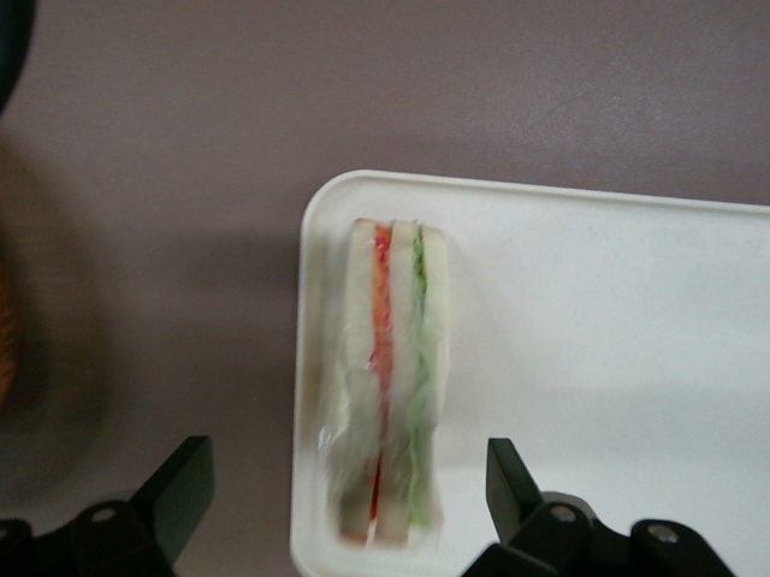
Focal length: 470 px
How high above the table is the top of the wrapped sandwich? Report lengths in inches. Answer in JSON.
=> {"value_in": 3.2}
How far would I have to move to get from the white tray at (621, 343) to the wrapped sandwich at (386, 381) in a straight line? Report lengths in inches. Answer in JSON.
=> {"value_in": 5.4}
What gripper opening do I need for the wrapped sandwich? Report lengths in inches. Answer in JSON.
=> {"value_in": 2.3}
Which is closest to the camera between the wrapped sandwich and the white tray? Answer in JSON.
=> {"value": "wrapped sandwich"}
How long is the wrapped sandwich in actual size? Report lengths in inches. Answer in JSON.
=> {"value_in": 6.1}
